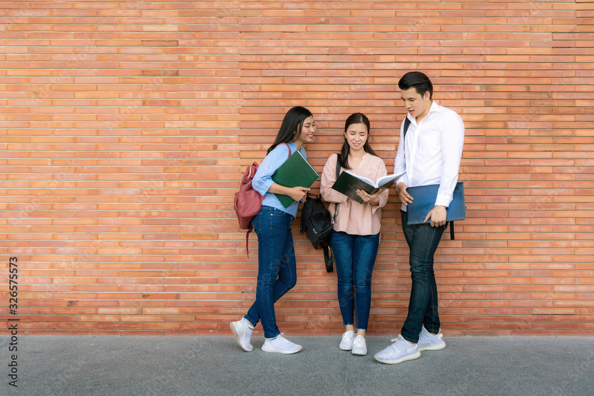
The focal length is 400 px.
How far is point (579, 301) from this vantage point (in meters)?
4.01

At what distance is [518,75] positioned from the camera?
4.05 m

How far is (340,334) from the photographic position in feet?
13.3

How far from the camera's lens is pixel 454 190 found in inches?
130

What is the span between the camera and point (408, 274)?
404cm

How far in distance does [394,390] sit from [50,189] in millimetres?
3704

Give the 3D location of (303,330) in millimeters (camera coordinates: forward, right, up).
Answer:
(4043, 69, -1335)

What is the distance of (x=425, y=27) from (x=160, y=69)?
8.86 ft

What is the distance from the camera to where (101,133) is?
4090mm

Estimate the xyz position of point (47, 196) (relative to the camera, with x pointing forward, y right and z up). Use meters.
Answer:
(4.07, -2.52, 0.02)

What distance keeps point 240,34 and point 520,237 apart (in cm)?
347

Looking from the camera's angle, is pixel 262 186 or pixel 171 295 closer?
pixel 262 186

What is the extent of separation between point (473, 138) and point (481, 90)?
482 mm

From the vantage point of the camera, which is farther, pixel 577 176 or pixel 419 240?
pixel 577 176

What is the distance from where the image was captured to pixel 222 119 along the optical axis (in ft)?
13.4

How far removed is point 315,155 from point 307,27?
129 cm

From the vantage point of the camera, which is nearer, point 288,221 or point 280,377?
point 280,377

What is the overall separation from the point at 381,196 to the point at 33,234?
11.4ft

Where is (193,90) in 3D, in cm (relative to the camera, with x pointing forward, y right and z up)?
(409, -105, 109)

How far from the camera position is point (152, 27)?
408cm

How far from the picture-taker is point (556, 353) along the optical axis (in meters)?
3.53
